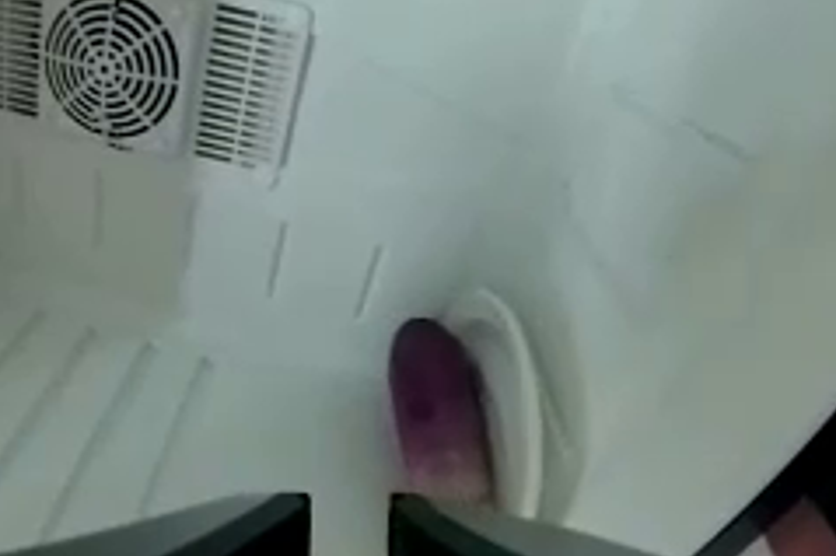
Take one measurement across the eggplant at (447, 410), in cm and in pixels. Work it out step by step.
True size ≈ 5.1 cm
Opposite edges: (392, 417), (482, 407)
Apparent size = sqrt((482 - 392)^2 + (417 - 407)^2) = 91 px
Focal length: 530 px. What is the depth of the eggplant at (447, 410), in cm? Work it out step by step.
Distance from the camera = focal length * true size / apparent size = 530 * 5.1 / 91 = 29.7 cm
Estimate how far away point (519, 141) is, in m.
0.287
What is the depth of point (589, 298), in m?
0.224
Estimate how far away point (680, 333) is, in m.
0.165
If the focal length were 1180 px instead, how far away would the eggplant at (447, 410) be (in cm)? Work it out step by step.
Distance from the camera = focal length * true size / apparent size = 1180 * 5.1 / 91 = 66.1 cm
